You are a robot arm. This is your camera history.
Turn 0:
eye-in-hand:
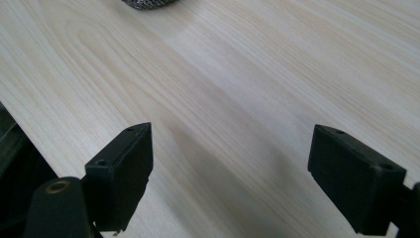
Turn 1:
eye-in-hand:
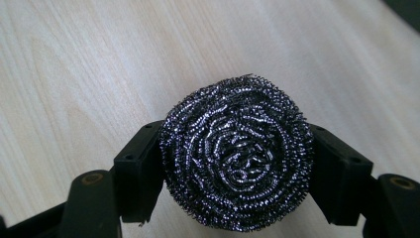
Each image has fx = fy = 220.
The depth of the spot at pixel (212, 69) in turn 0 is 13.9 cm.
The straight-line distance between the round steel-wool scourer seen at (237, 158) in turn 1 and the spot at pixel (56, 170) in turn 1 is 10.6 cm.
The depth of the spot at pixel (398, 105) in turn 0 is 12.3 cm.
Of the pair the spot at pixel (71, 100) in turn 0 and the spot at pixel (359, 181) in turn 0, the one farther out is the spot at pixel (71, 100) in turn 0.
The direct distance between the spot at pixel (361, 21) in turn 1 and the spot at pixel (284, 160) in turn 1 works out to 9.2 cm.
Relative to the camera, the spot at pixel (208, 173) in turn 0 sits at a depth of 12.2 cm.
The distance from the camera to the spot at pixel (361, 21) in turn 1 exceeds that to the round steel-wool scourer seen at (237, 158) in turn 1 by 3.8 cm.
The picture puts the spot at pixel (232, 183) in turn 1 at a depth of 7.4 cm.
